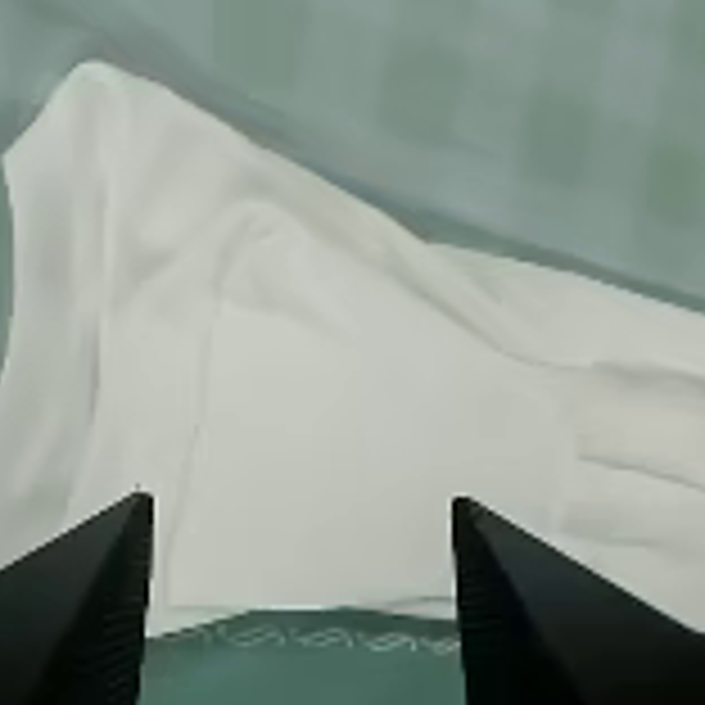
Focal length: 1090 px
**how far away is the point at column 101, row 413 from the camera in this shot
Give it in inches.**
15.3 in.

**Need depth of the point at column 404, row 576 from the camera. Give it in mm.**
474 mm.

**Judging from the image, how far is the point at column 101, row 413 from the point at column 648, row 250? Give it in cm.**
27.4 cm.

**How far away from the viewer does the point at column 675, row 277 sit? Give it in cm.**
53.1 cm.

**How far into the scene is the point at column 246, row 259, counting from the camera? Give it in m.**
0.414 m.

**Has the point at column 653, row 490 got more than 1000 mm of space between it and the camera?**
No.

